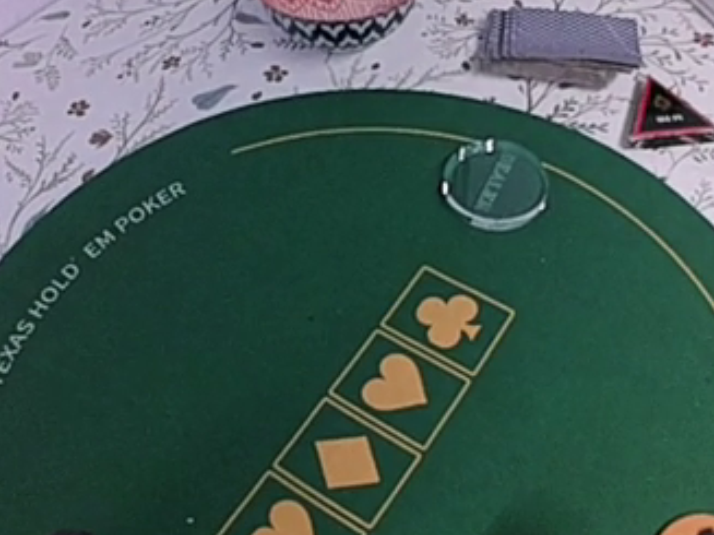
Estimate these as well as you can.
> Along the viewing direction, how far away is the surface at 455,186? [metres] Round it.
About 0.42 m from the camera.
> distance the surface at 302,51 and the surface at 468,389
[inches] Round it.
It's about 11 in.
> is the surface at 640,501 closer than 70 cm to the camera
Yes
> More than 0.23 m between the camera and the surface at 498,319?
Yes
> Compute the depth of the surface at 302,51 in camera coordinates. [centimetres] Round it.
The depth is 51 cm.
